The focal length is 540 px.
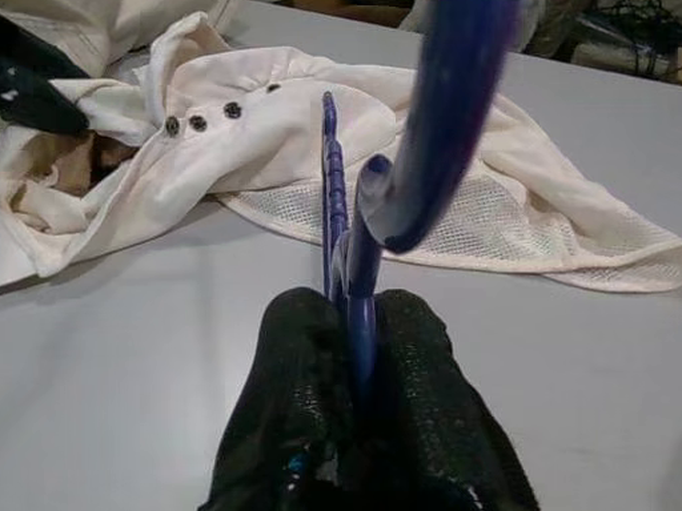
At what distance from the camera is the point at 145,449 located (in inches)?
7.78

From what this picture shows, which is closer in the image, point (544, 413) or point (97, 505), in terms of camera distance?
point (97, 505)

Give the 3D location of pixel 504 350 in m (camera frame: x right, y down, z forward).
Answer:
(0.077, 0.045, 0.258)

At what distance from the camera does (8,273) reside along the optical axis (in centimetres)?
26.1

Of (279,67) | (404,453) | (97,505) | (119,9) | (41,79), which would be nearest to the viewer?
(404,453)

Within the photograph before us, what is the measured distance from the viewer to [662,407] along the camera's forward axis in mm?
240

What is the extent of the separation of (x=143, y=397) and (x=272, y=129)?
173 mm

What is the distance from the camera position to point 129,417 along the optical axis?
208mm

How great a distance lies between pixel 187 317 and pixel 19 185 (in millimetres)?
135

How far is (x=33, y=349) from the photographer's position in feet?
0.756

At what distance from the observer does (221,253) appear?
0.976ft

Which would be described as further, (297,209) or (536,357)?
(297,209)

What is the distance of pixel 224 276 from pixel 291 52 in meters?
0.175

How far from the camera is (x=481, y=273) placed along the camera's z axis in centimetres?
30.5

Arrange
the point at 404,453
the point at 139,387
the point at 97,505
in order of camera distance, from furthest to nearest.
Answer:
1. the point at 139,387
2. the point at 97,505
3. the point at 404,453

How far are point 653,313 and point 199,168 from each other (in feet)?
0.840

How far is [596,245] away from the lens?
34.0 cm

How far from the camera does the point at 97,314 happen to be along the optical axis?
0.252 meters

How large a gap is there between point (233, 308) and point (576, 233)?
0.221m

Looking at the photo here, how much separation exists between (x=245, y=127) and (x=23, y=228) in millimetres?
136

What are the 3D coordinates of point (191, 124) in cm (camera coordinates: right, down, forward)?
(-9.0, -7.8, 31.8)

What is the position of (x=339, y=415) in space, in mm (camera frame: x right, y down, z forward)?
(0, 19, 62)

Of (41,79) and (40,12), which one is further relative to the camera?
(40,12)
